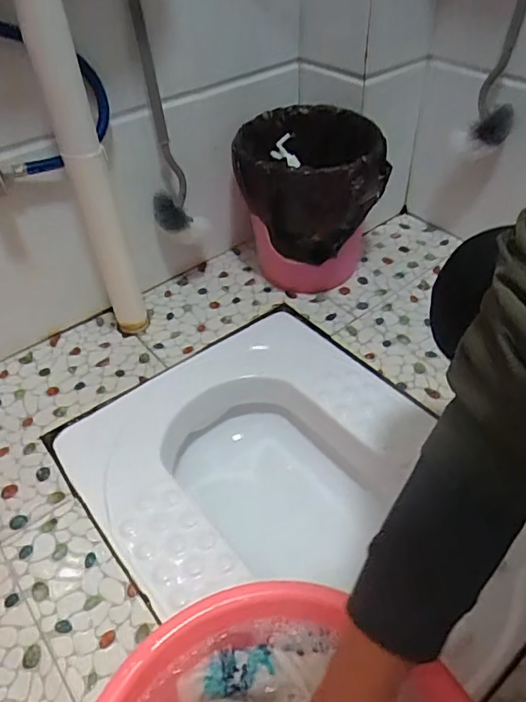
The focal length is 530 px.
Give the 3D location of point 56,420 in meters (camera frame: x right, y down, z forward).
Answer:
(-0.292, 0.098, 0.753)

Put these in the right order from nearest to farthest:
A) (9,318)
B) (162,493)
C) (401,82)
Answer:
(162,493), (9,318), (401,82)

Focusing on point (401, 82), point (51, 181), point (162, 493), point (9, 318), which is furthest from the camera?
point (401, 82)

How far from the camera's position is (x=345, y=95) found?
3.575ft

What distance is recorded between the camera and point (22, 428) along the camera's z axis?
741mm

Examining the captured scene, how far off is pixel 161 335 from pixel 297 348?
0.23m

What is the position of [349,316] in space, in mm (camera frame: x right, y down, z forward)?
(147, -58, 903)

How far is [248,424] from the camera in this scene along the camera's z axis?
2.828ft

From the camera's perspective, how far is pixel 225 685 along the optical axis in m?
0.45

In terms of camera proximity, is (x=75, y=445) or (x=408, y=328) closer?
(x=75, y=445)

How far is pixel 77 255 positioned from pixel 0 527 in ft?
1.37

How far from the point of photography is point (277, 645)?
0.47 meters

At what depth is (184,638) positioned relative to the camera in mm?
452

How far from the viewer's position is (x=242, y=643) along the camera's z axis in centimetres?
46.7

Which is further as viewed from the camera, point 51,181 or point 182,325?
point 182,325

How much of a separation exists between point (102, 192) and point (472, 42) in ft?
2.13

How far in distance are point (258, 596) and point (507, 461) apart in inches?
10.21

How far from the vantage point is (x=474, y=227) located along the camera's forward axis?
0.96 metres

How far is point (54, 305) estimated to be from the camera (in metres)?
0.86

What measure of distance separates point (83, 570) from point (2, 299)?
1.394ft

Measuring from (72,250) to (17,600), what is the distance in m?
0.50

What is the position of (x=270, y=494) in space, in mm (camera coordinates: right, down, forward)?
(11, 226, 842)

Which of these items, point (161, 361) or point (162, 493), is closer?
point (162, 493)
